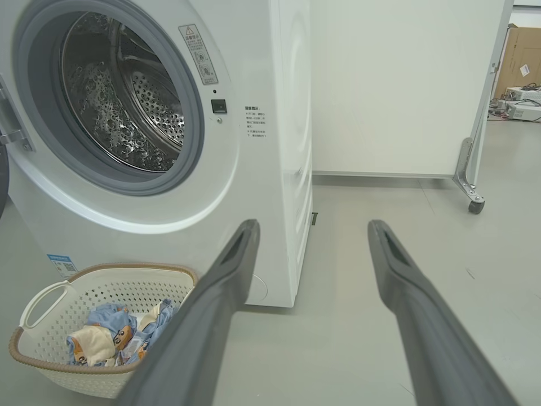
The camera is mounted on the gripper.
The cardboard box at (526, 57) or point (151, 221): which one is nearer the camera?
Looks like point (151, 221).

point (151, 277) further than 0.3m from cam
Yes

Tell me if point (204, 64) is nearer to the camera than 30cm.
No

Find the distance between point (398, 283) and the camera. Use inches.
3.2in, roughly.

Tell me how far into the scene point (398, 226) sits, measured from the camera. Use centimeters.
Close to 87.5cm.

